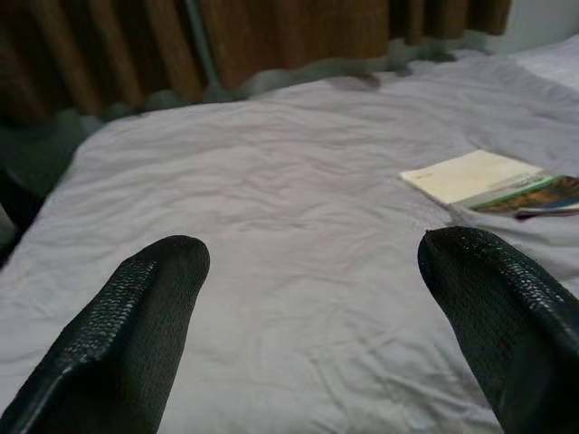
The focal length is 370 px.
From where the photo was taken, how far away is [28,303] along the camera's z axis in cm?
52.3

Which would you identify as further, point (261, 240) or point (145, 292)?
point (261, 240)

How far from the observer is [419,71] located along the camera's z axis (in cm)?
111.0

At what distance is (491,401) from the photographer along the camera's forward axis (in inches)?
2.88

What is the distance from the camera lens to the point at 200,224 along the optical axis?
622 millimetres

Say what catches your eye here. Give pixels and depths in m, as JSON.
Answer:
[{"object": "book", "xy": [488, 178], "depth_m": 0.626}]

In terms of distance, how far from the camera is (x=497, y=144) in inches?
28.74

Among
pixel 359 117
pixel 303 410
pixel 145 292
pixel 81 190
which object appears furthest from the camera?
pixel 359 117

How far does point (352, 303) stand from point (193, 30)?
864 mm

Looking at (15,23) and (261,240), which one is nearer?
(261,240)

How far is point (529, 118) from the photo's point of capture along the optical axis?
800 mm

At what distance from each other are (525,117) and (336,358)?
0.73m

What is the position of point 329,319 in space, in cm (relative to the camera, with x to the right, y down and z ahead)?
(4.5, 12.0, 43.5)

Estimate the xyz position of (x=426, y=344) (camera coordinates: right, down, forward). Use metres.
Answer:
(0.148, 0.139, 0.403)

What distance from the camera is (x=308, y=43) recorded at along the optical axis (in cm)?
104.9

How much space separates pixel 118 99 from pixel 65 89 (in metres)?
0.14

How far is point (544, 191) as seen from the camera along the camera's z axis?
55.2 centimetres

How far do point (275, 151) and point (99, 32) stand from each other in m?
0.53
